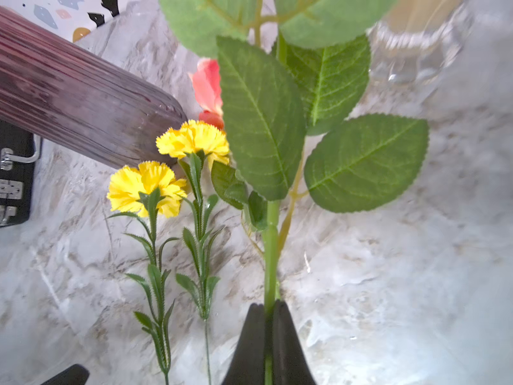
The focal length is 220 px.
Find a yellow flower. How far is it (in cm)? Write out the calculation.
Pixel: (131, 181)
Edge pixels: (109, 188), (182, 190)
Apparent size = sqrt((182 - 109)**2 + (190 - 188)**2) = 73 px
Physical size ~ 7.3 cm
Distance = focal length * physical size / apparent size = 220 * 7.3 / 73 = 22.0 cm
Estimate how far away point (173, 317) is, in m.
0.247
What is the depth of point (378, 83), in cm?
20.2
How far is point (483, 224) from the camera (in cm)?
16.3
